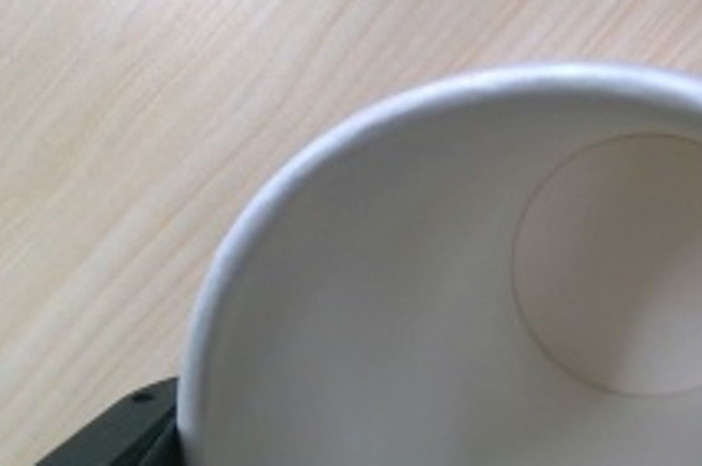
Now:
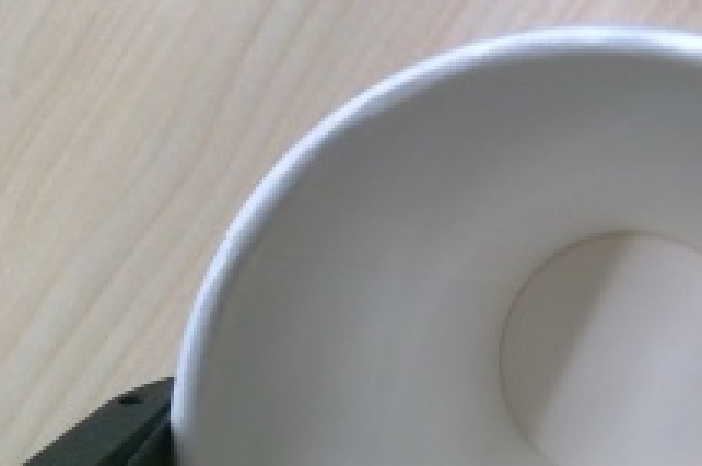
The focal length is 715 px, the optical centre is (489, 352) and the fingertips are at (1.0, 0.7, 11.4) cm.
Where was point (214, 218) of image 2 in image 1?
[284, 157]
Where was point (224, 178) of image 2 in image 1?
[299, 127]
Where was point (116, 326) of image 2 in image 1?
[182, 247]
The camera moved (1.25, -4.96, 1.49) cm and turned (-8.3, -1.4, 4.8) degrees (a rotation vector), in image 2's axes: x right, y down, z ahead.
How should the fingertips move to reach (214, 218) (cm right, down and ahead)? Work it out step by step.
In image 1: (284, 157)
Lens distortion: small
With the camera's turn undone = (284, 157) rotated by (8.3, 1.4, -4.8) degrees = (272, 61)
Parallax in y = 61 - 218 = -157 px
Pixels from centre = 61 - 352 = -291 px
Depth = (focal length * move down - pixels from centre * move ahead) / parallax = (715 * (-4.96) - (-291) * 1.49) / (-157) = (-3546.4 - (-433.59)) / (-157) = -3112.81 / (-157) = 19.8 cm
Right of the camera = (x - centre x) * depth / focal length = (214 - 489) * 19.8 / 715 = -7.6 cm
Down from the camera = (y - centre y) * depth / focal length = (218 - 352) * 19.8 / 715 = -3.7 cm
From the fingertips = (right, down, depth) - fingertips = (-7.6, -3.7, 19.8) - (1.0, 0.7, 11.4) = (-8.6, -4.4, 8.4) cm
Would closing now pinch that exact spot? no
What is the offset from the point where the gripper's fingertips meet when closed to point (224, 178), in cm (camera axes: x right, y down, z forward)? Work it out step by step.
In image 1: (299, 127)
Lens distortion: small
With the camera's turn undone = (299, 127) rotated by (8.3, 1.4, -4.8) degrees = (284, 26)
Parallax in y = 26 - 178 = -152 px
Pixels from centre = 26 - 352 = -326 px
Depth = (focal length * move down - pixels from centre * move ahead) / parallax = (715 * (-4.96) - (-326) * 1.49) / (-152) = (-3546.4 - (-485.74)) / (-152) = -3060.66 / (-152) = 20.1 cm
Right of the camera = (x - centre x) * depth / focal length = (224 - 489) * 20.1 / 715 = -7.4 cm
Down from the camera = (y - centre y) * depth / focal length = (178 - 352) * 20.1 / 715 = -4.9 cm
From the fingertips = (right, down, depth) - fingertips = (-7.4, -4.9, 20.1) - (1.0, 0.7, 11.4) = (-8.4, -5.6, 8.7) cm
Would closing now pinch that exact spot? no
